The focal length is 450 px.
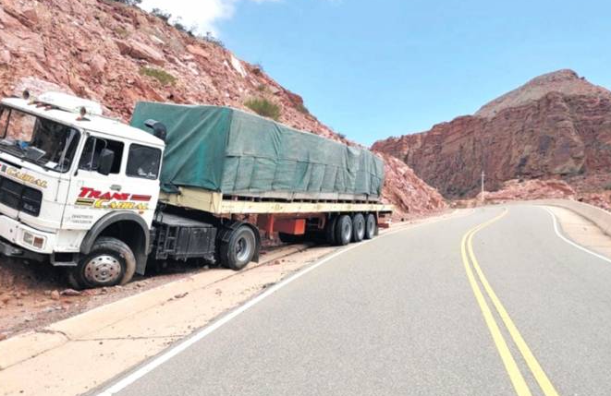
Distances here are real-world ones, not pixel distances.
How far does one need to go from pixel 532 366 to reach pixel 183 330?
3944 mm

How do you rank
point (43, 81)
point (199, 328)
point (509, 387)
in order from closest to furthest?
point (509, 387) → point (199, 328) → point (43, 81)

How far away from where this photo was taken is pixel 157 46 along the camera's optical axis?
23297mm

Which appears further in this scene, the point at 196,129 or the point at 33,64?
the point at 33,64

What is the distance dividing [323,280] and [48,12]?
48.5 feet

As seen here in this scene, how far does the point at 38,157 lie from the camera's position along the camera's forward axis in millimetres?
6589

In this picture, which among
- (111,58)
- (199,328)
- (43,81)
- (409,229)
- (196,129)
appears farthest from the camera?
(409,229)

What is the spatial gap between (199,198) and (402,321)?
196 inches

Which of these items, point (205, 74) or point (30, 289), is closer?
point (30, 289)

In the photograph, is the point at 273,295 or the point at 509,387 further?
the point at 273,295

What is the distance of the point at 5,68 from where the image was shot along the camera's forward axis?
11.7 metres

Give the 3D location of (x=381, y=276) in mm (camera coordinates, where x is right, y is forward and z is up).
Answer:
(1522, 8984, -1579)

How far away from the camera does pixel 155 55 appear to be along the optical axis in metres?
21.5

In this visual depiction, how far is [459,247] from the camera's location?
549 inches

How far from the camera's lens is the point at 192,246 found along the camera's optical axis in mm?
8719

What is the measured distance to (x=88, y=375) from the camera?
4184 millimetres

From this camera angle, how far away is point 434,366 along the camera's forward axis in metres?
4.42

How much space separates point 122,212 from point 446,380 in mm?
5547

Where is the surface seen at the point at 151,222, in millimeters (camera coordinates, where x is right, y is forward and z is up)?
(-2767, 8043, -430)

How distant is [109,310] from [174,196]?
145 inches

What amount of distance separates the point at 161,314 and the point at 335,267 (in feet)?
15.4

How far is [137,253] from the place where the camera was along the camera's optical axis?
7772 millimetres

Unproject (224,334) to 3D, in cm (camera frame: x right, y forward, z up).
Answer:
(-97, 534, -163)
